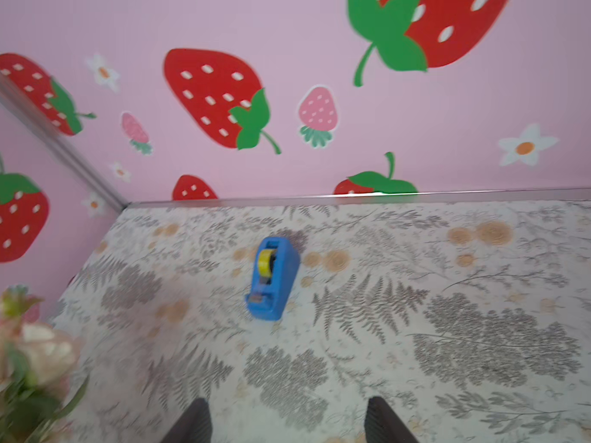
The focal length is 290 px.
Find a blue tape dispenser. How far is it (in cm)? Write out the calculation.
Pixel: (277, 256)
Edges: (253, 273), (293, 283)
Apparent size = sqrt((293 - 253)**2 + (283 - 273)**2) = 41 px
Real size ~ 6.4 cm
Depth = focal length * real size / apparent size = 290 * 6.4 / 41 = 45.3 cm
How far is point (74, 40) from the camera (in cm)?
48.6
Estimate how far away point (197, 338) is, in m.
0.473
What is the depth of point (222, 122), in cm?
52.2
